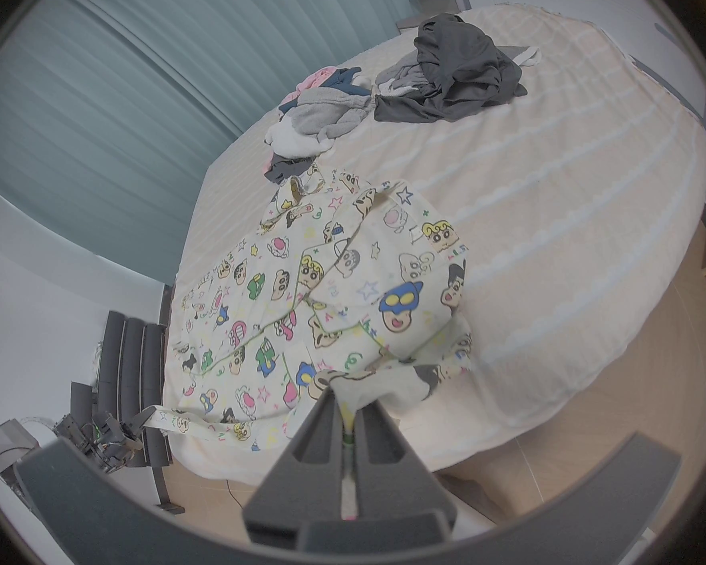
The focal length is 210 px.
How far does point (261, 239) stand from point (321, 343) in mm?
250

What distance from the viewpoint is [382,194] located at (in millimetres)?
273

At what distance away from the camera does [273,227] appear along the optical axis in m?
0.384

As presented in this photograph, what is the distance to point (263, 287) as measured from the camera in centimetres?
32.7

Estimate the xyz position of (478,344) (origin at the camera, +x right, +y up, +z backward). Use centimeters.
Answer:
(12.1, -6.0, -18.0)

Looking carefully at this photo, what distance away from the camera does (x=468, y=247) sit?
0.218 metres

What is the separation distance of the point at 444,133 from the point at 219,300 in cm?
54.4

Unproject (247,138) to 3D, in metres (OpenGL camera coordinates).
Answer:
(-0.532, 0.734, -0.841)

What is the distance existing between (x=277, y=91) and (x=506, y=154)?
1.422 metres

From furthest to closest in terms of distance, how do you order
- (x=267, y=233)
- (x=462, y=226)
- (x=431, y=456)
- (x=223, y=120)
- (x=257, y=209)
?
(x=223, y=120), (x=257, y=209), (x=267, y=233), (x=462, y=226), (x=431, y=456)

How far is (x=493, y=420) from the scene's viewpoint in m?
0.154

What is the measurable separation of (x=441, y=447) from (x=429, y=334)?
0.117 metres

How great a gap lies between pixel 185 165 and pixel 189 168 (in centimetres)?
3.8

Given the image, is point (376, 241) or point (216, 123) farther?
point (216, 123)

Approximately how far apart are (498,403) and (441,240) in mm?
180

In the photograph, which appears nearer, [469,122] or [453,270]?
[453,270]

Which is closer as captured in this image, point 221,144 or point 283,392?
point 283,392

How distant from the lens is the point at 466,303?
0.198 m

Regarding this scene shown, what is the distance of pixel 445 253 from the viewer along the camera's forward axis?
8.65 inches

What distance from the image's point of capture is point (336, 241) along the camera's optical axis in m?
0.290

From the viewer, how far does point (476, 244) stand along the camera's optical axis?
0.704 ft

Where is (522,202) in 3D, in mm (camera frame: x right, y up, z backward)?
(208, 95, -201)

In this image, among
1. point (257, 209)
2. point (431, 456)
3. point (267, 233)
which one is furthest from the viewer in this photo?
point (257, 209)
